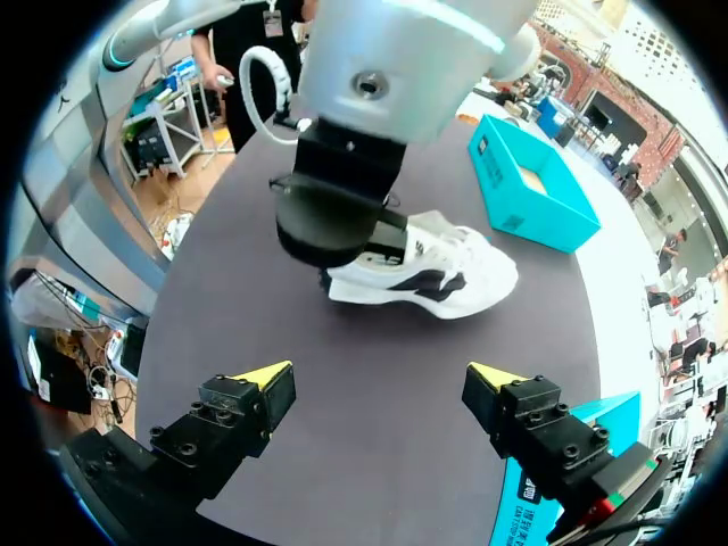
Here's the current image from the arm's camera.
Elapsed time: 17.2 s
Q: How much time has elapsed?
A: The elapsed time is 17.2 seconds.
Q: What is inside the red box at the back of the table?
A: The box is turquoise, not red.
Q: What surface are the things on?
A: They are on a smooth, dark grey tabletop.
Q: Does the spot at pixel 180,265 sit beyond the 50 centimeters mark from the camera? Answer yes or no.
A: No
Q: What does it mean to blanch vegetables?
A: Boil briefly, then cool in ice water.
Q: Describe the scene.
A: A gripper with two black, yellow-edged jaws is open over a dark grey tabletop. Beyond it, another robot arm reaches down to a white sneaker with black markings, with a turquoise box nearby. A busy indoor space with people and equipment is visible in the background.
